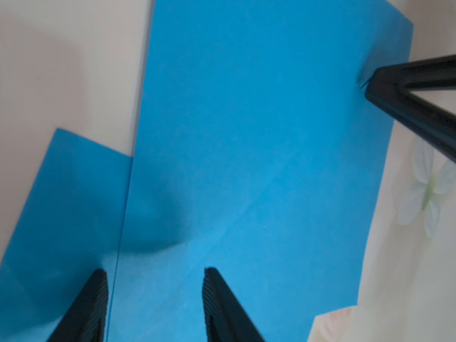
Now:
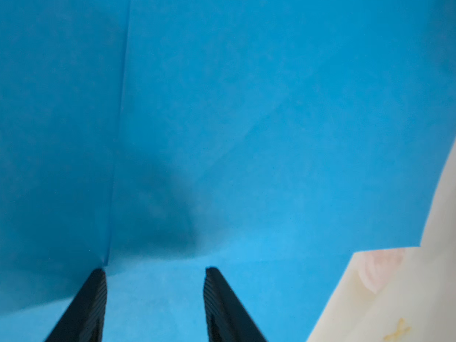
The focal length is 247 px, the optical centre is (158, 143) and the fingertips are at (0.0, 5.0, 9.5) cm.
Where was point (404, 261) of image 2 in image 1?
[352, 311]
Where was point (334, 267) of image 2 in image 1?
[300, 332]
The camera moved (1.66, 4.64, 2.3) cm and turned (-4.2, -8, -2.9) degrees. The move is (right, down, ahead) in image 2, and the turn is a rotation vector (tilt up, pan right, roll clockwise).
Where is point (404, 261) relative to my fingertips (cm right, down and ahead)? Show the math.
Match in image 1: (352, 311)
Lens distortion: small
Without the rotation = (352, 311) rotated by (4.2, 8, 2.9) degrees = (393, 316)
Disparity in y = 316 - 261 = 55 px
Pixels from centre = 316 - 143 = 173 px
Depth = (focal length * move down - pixels from centre * move ahead) / disparity = (247 * 4.64 - 173 * 2.3) / 55 = (1146.08 - 397.9) / 55 = 748.18 / 55 = 13.6 cm
Right of the camera: about 13.6 cm
Down from the camera: about 6.1 cm
Offset = (right, down, depth) - fingertips = (13.6, 6.1, 13.6) - (0.0, 5.0, 9.5) = (13.6, 1.1, 4.1) cm
Between the fingers? no
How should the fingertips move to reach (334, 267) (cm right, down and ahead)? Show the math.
Match in image 1: (300, 332)
Lens distortion: small, but non-square pixels can throw off triangulation
Depth by eye: about 12.8 cm
Right of the camera: about 9.2 cm
Down from the camera: about 6.0 cm
Offset = (right, down, depth) - fingertips = (9.2, 6.0, 12.8) - (0.0, 5.0, 9.5) = (9.2, 1.0, 3.3) cm
Between the fingers? no
